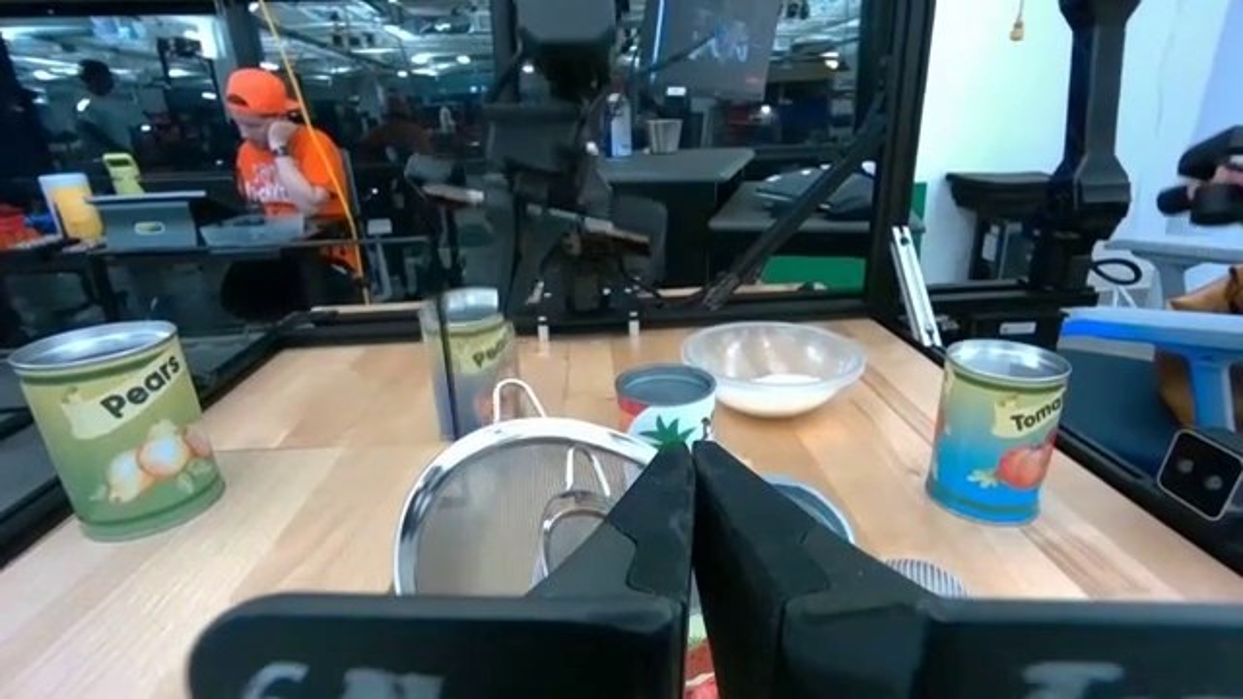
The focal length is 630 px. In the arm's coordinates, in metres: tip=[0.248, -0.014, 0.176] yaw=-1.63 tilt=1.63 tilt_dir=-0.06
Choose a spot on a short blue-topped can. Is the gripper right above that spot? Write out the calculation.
Short blue-topped can: at (1003, 389)
Going straight down, the gripper lands: below the image
Gap right in the image ≈ 0.206 m
Gap up in the image ≈ 0.245 m
Image right, in the arm's axes = (cos(yaw), sin(yaw)) = (cos(-1.63), sin(-1.63)) = (-0.059, -0.998)
Image up, in the arm's axes = (-sin(yaw), cos(yaw)) = (0.998, -0.059)
Move = gap right × image right + gap up × image up = 0.206 × (-0.059, -0.998) + 0.245 × (0.998, -0.059) = (0.232, -0.220) m
Target = tip + move = (0.248, -0.014) + (0.232, -0.220) = (0.480, -0.234) m
Length of the move = √(0.232² + (-0.220)²) = 0.320 m
Lined up (within 0.02 m)? 0.320 ≥ 0.02, so no
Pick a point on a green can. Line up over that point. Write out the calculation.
Green can: at (105, 379)
Going straight down, the gripper lands: below the image
Gap right in the image ≈ -0.263 m
Gap up in the image ≈ 0.184 m
Image right, in the arm's axes = (cos(yaw), sin(yaw)) = (cos(-1.63), sin(-1.63)) = (-0.059, -0.998)
Image up, in the arm's axes = (-sin(yaw), cos(yaw)) = (0.998, -0.059)
Move = gap right × image right + gap up × image up = -0.263 × (-0.059, -0.998) + 0.184 × (0.998, -0.059) = (0.199, 0.252) m
Target = tip + move = (0.248, -0.014) + (0.199, 0.252) = (0.447, 0.238) m
Length of the move = √(0.199² + 0.252²) = 0.321 m
Lined up to begin with (within 0.02 m)? 0.321 ≥ 0.02, so no
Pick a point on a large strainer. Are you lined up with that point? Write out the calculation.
Large strainer: at (515, 492)
Going straight down, the gripper lands: below the image
Gap right in the image ≈ -0.065 m
Gap up in the image ≈ 0.170 m
Image right, in the arm's axes = (cos(yaw), sin(yaw)) = (cos(-1.63), sin(-1.63)) = (-0.059, -0.998)
Image up, in the arm's axes = (-sin(yaw), cos(yaw)) = (0.998, -0.059)
Move = gap right × image right + gap up × image up = -0.065 × (-0.059, -0.998) + 0.170 × (0.998, -0.059) = (0.173, 0.055) m
Target = tip + move = (0.248, -0.014) + (0.173, 0.055) = (0.421, 0.041) m
Length of the move = √(0.173² + 0.055²) = 0.182 m
Lined up (within 0.02 m)? 0.182 ≥ 0.02, so no
